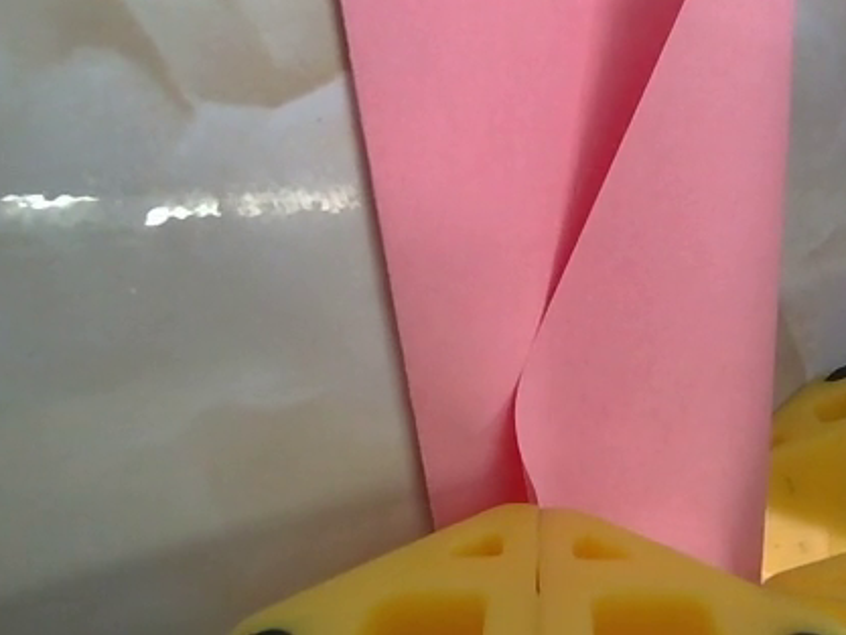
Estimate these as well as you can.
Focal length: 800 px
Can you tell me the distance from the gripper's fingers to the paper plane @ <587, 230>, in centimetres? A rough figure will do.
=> 4
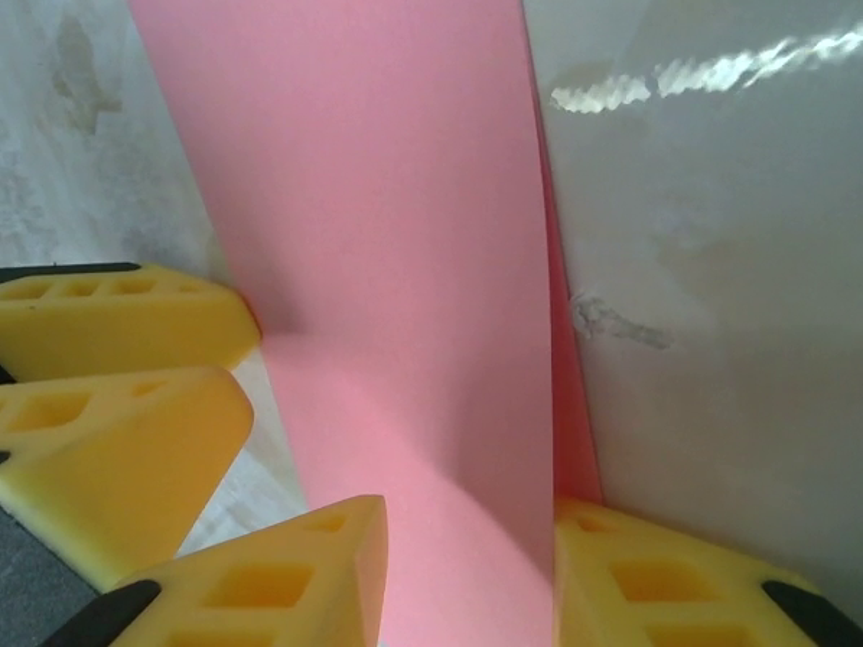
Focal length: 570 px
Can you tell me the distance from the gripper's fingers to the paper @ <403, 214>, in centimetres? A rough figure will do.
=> 5
